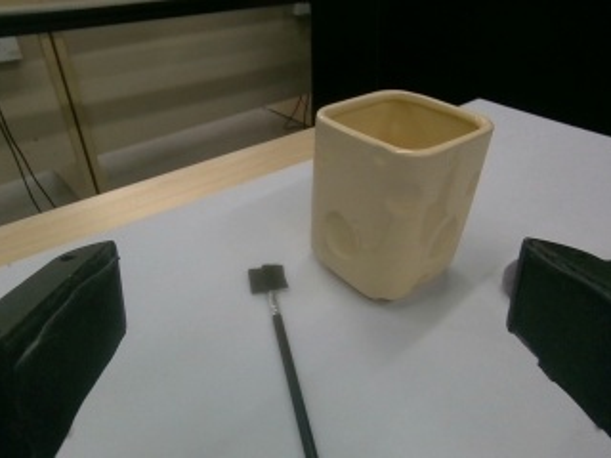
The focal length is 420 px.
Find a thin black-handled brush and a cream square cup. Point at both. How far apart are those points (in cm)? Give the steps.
Thin black-handled brush: at (268, 277), depth: about 28.5 cm
Cream square cup: at (405, 157), depth: about 20.1 cm
Gap across the image: about 9.6 cm
Depth gap = 28.5 - 20.1 = 8.4 cm
Total distance = sqrt(gap across the image^2 + depth gap^2) = sqrt(9.6^2 + 8.4^2) = 12.8 cm
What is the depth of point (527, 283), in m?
0.086
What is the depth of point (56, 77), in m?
1.213
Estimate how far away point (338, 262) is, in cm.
27.1
